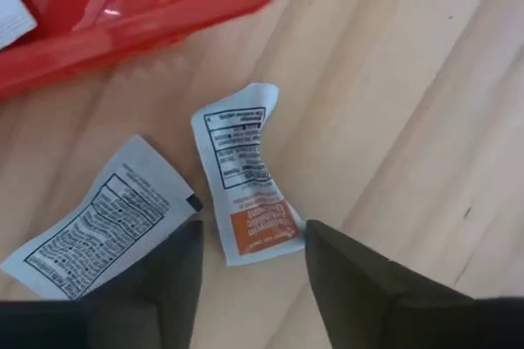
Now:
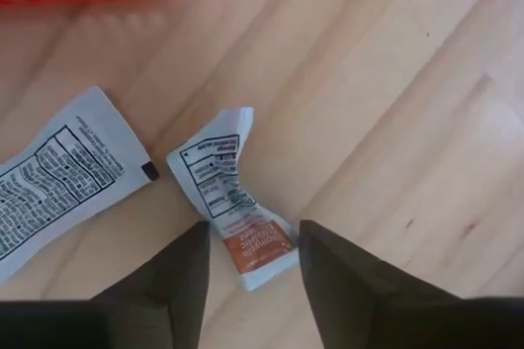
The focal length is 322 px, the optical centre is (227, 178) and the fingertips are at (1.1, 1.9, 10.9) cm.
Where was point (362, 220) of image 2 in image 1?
[412, 218]
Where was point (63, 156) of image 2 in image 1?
[116, 201]
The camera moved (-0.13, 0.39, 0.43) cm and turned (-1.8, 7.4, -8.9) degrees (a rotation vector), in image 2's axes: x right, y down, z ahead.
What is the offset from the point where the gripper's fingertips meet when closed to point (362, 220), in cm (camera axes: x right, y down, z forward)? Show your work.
In image 1: (412, 218)
Lens distortion: small
Without the rotation = (412, 218) rotated by (1.8, -7.4, 8.9) degrees = (353, 229)
Parallax in x = 353 - 362 = -9 px, too small to triangulate
Depth by eye ~ 12.1 cm
Right of the camera = (x - centre x) * depth / focal length = (362 - 227) * 12.1 / 322 = 5.1 cm
Down from the camera = (y - centre y) * depth / focal length = (220 - 178) * 12.1 / 322 = 1.6 cm
From the fingertips = (right, down, depth) - fingertips = (5.1, 1.6, 12.1) - (1.1, 1.9, 10.9) = (4.0, -0.3, 1.2) cm
Between the fingers? maybe
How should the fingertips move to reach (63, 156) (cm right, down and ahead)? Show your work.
In image 1: (116, 201)
Lens distortion: small
Without the rotation = (116, 201) rotated by (1.8, -7.4, 8.9) degrees = (66, 170)
Parallax in y = 170 - 156 = 14 px
Pixels from centre = 170 - 178 = -8 px
Depth = (focal length * move down - pixels from centre * move ahead) / parallax = (322 * 0.39 - (-8) * 0.43) / 14 = (125.58 - (-3.44)) / 14 = 129.02 / 14 = 9.2 cm
Right of the camera = (x - centre x) * depth / focal length = (63 - 227) * 9.2 / 322 = -4.7 cm
Down from the camera = (y - centre y) * depth / focal length = (156 - 178) * 9.2 / 322 = -0.6 cm
From the fingertips = (right, down, depth) - fingertips = (-4.7, -0.6, 9.2) - (1.1, 1.9, 10.9) = (-5.8, -2.5, -1.7) cm
Between the fingers? no
